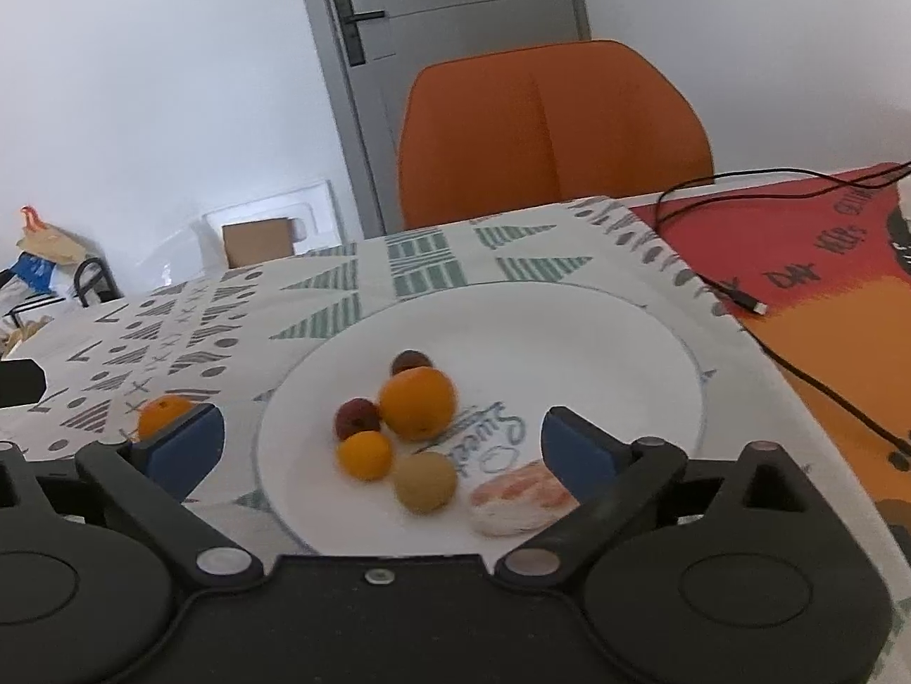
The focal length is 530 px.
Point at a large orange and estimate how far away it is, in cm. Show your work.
Location: (418, 402)
Edges: (380, 416), (456, 394)
Span in pixels = √((456 − 380)² + (416 − 394)²) = 79 px
True span ≈ 3.9 cm
Distance = focal length × true span ÷ span in pixels = 530 × 3.9 ÷ 79 = 26.2 cm
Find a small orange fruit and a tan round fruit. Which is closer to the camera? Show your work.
Small orange fruit: pixel (365, 455), depth ≈ 23.6 cm
Tan round fruit: pixel (425, 482), depth ≈ 21.1 cm
Comparison: 21.1 < 23.6
Closer to the camera: tan round fruit
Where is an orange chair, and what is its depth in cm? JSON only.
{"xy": [555, 129], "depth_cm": 75.4}
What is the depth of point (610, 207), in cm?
46.4
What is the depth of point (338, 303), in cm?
42.6
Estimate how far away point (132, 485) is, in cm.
7.2
